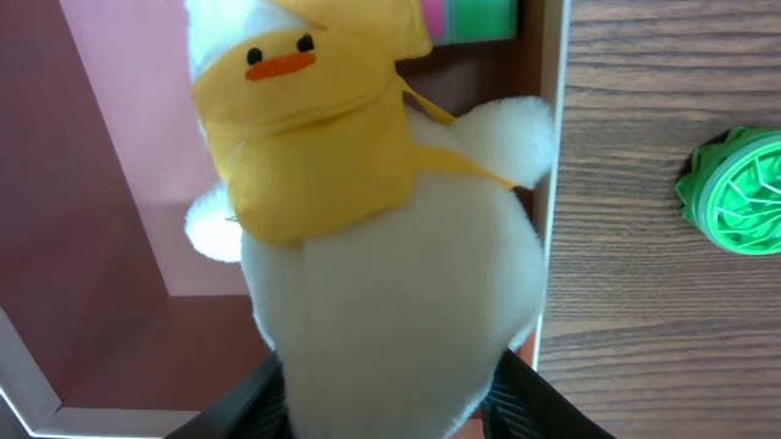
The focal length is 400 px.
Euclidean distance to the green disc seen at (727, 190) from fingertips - 15.8 centimeters
